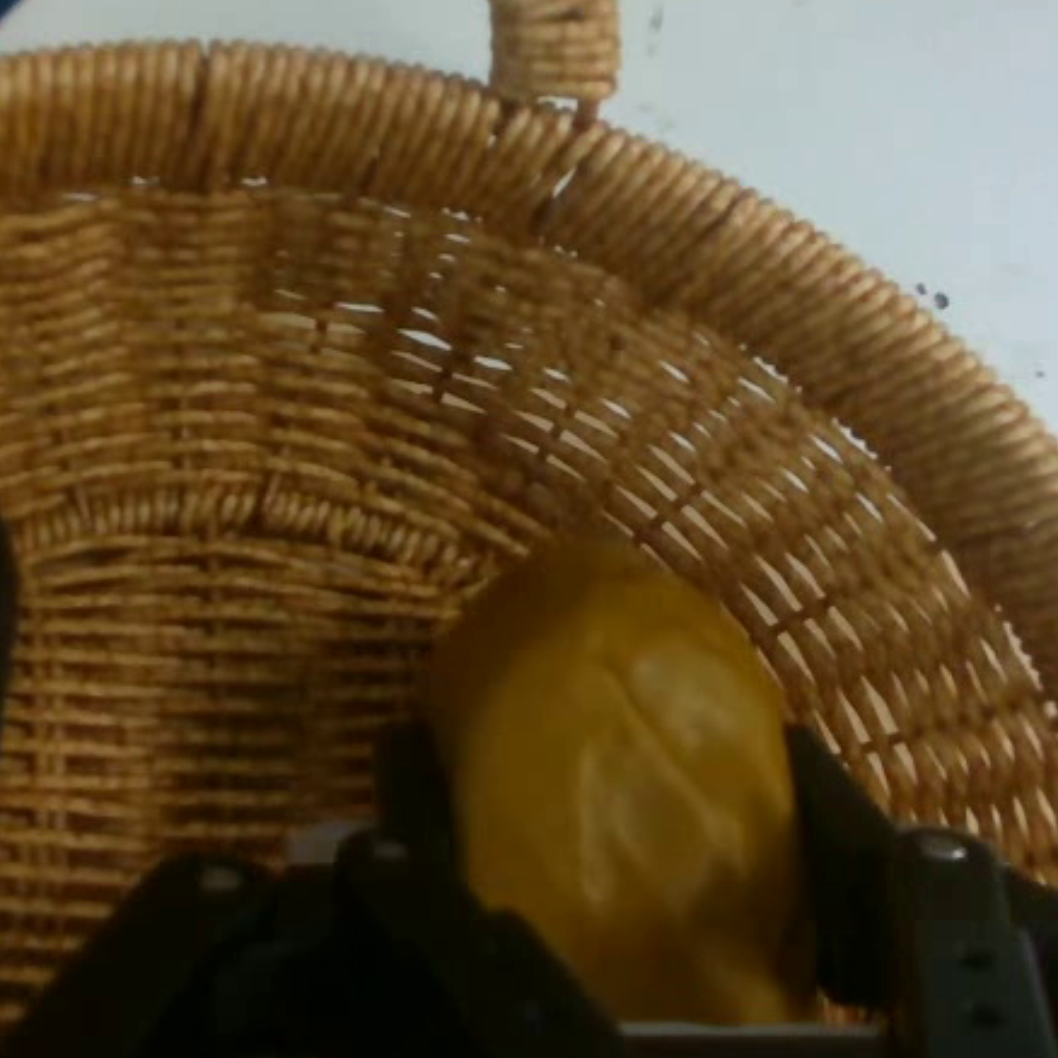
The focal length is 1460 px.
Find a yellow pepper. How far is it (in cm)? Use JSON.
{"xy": [607, 713], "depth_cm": 15.9}
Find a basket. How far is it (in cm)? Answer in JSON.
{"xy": [286, 334], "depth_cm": 24.4}
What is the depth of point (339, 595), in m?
0.251
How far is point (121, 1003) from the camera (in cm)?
11.2
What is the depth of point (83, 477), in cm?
24.5
